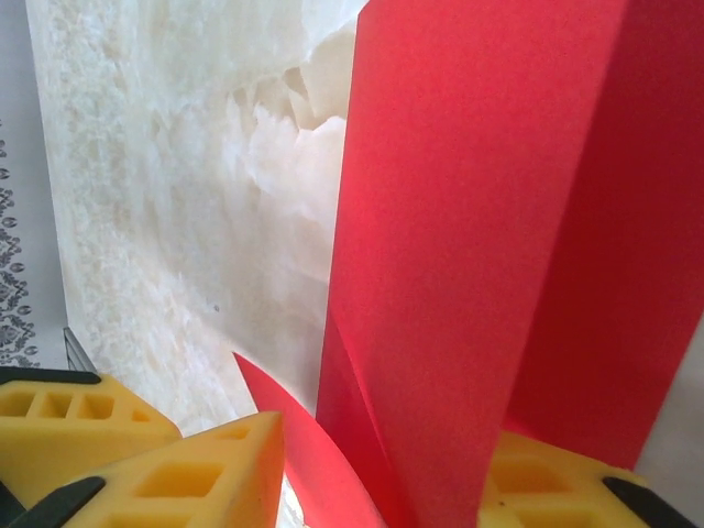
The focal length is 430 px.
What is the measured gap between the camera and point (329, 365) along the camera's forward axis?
14.9 centimetres

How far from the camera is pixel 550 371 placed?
0.291 feet

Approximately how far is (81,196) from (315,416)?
351 millimetres

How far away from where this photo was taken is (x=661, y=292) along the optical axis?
0.076 meters

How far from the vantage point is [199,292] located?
0.748 feet

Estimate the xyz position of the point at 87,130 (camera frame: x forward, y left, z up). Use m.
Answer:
(0.345, 0.214, 0.112)

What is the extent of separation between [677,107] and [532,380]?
0.184 ft

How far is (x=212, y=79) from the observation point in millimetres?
184

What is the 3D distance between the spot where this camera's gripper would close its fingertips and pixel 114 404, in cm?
9.6

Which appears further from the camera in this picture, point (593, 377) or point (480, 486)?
point (593, 377)

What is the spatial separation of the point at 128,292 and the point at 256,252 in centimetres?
20.0

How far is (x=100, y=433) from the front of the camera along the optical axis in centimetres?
13.4

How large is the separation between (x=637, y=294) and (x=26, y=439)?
0.529 ft

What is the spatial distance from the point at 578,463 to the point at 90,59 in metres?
0.380

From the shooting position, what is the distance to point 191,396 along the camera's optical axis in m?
0.261

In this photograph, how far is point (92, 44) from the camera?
0.302 m

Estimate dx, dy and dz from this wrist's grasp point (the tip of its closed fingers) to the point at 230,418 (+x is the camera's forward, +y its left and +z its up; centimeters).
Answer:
(13.0, 6.4, -4.2)

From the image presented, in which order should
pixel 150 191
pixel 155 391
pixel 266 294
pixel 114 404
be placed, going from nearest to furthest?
1. pixel 114 404
2. pixel 266 294
3. pixel 150 191
4. pixel 155 391

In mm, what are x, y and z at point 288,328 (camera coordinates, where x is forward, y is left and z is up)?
(170, 25, -23)

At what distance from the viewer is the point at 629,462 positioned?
0.085 meters

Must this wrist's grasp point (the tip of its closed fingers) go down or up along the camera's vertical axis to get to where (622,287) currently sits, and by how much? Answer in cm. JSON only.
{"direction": "up", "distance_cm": 3.2}

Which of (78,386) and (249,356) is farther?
(249,356)

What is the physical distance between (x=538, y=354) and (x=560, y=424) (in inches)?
0.61

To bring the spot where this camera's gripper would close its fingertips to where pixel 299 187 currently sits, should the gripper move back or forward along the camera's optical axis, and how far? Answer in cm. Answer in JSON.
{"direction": "forward", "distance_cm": 5.8}

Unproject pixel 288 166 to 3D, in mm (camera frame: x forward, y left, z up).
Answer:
(154, 23, 36)

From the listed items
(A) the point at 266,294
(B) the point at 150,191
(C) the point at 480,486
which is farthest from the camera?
(B) the point at 150,191

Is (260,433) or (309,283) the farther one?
(309,283)
